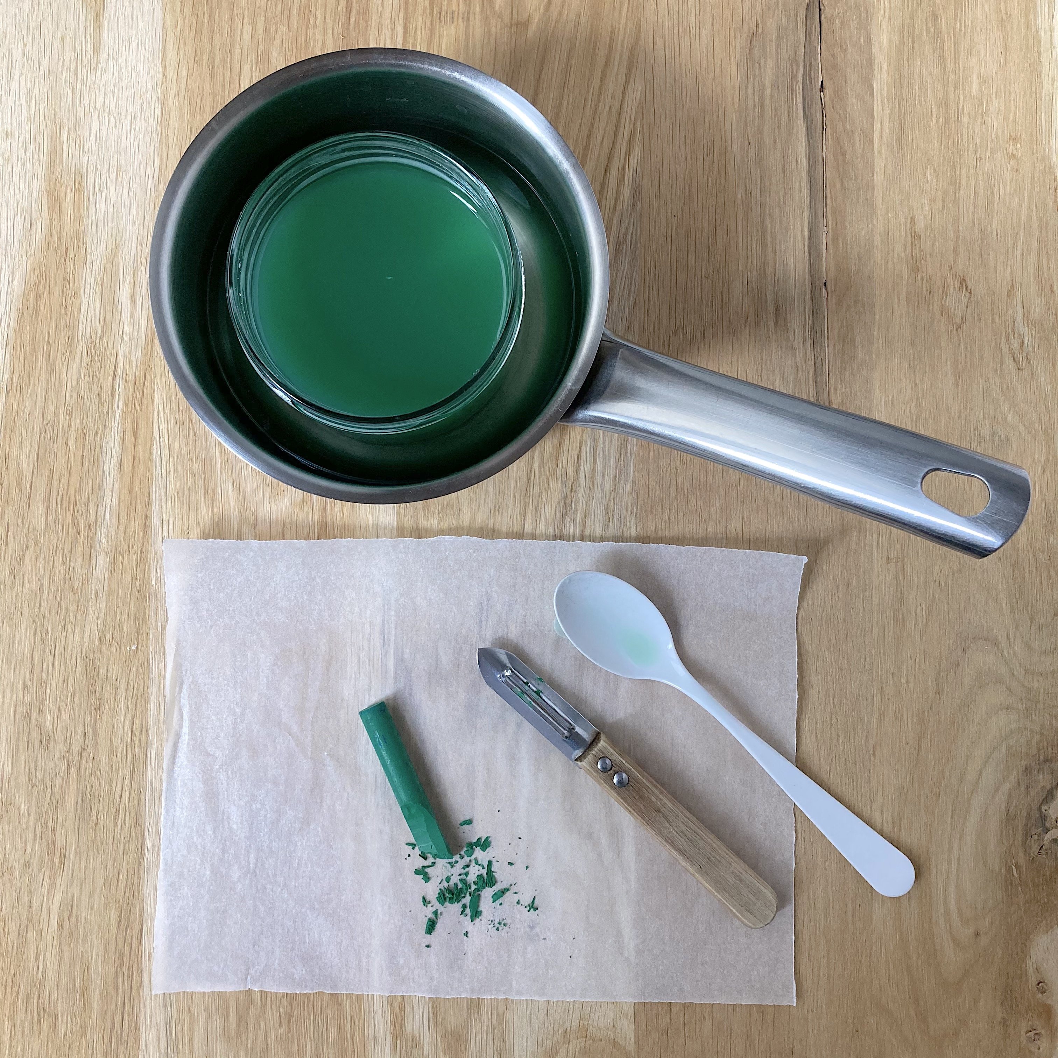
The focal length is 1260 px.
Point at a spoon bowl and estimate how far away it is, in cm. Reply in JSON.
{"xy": [615, 626], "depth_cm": 52.3}
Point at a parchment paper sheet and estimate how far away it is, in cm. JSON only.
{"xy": [344, 829], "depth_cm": 52.6}
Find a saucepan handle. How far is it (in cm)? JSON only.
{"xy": [798, 446], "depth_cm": 40.1}
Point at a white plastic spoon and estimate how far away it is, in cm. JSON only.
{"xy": [656, 657], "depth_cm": 52.6}
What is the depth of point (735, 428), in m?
0.402
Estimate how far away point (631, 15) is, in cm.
51.9
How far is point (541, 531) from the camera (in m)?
0.528
